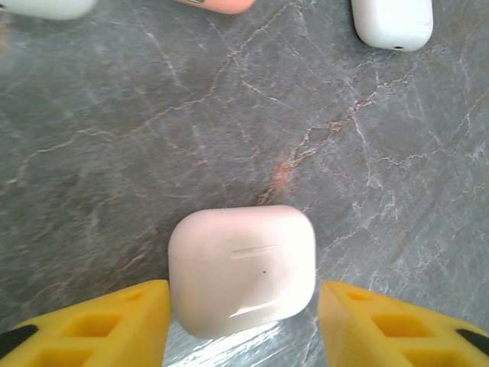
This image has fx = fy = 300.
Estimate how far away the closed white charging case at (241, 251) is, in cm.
10.4
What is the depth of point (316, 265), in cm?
14.6
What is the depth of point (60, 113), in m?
0.10
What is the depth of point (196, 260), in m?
0.10
